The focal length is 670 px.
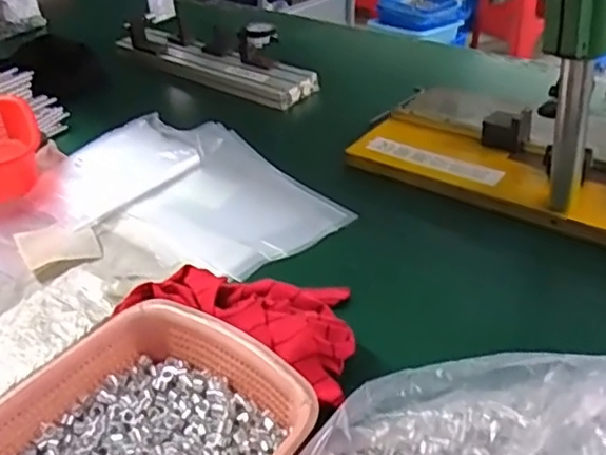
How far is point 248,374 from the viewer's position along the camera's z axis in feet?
1.847

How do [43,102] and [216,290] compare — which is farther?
[43,102]

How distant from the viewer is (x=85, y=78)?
47.32 inches

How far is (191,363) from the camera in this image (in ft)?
1.998

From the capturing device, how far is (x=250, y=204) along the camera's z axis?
2.909ft

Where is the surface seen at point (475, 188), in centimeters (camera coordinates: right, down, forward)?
(21.4, -4.8, 83.1)

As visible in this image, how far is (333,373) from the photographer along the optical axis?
605 millimetres

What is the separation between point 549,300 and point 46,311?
575mm

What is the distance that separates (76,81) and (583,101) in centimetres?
86.5

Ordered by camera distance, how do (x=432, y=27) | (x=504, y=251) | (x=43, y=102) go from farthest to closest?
(x=432, y=27), (x=43, y=102), (x=504, y=251)

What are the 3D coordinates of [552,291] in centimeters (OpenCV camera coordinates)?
(30.0, 7.7, 81.2)

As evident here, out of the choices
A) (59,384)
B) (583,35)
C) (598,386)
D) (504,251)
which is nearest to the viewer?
(598,386)

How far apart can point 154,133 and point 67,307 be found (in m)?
0.390

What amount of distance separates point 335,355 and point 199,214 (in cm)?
34.5

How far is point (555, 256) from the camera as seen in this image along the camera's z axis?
2.654ft

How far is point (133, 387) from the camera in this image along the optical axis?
58.4cm

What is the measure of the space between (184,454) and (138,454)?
36mm

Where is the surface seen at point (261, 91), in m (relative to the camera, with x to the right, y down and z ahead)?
(-0.069, -0.228, 1.108)

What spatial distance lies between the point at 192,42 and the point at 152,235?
1.814 ft

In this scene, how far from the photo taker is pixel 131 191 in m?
0.893

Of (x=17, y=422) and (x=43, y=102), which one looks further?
(x=43, y=102)

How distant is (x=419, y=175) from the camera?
0.866m

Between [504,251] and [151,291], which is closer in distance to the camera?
[151,291]
